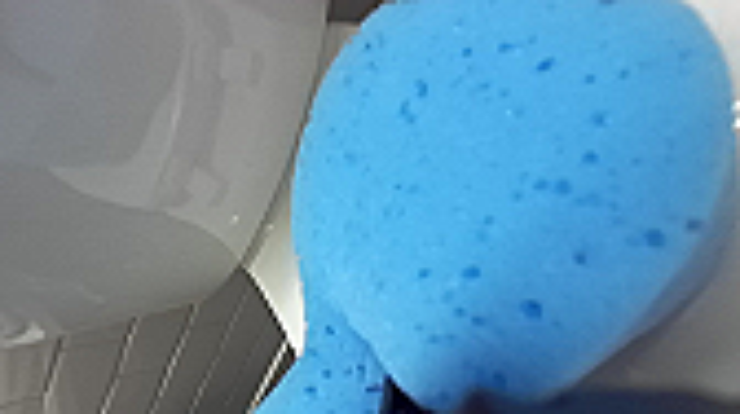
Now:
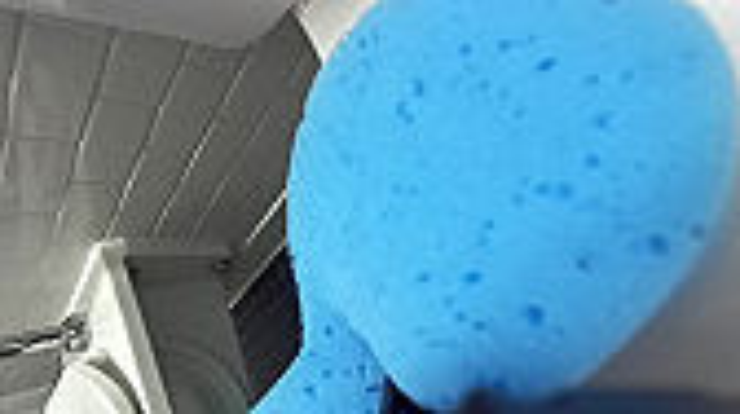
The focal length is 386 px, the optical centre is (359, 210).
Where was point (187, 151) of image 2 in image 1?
[162, 364]
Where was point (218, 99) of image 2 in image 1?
[188, 309]
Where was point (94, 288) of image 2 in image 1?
out of view
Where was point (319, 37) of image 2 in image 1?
[269, 292]
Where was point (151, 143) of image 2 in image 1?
[124, 368]
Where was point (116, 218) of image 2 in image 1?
out of view
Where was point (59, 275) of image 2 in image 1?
out of view
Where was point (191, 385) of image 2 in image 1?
out of view
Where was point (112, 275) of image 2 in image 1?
out of view
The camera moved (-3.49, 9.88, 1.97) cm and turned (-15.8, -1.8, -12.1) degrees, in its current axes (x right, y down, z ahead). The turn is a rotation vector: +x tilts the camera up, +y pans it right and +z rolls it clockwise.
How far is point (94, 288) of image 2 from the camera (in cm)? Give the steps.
In image 1: out of view, so can't triangulate
Estimated depth ~ 72.3 cm
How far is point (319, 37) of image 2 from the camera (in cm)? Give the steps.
In image 1: (269, 292)
Lens distortion: small
With the camera's turn undone = (269, 292) rotated by (15.8, 1.8, 12.1) degrees = (279, 166)
Shift in y = 166 - 37 = 129 px
Pixels from centre = 166 - 210 = -44 px
Depth = (focal length * move down - pixels from centre * move ahead) / shift = (386 * 9.88 - (-44) * 1.97) / 129 = (3813.68 - (-86.68)) / 129 = 3900.36 / 129 = 30.2 cm
